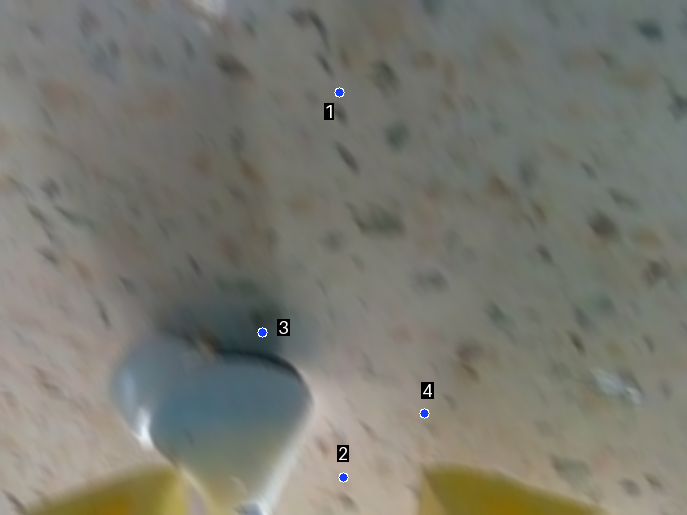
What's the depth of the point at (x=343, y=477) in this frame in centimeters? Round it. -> The camera is 11 centimetres from the point at (x=343, y=477).
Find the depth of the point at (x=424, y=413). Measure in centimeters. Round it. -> Estimated at 10 centimetres.
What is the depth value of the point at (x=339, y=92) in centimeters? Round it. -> I'd say 7 centimetres.
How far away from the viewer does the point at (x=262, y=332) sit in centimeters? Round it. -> 9 centimetres or so.
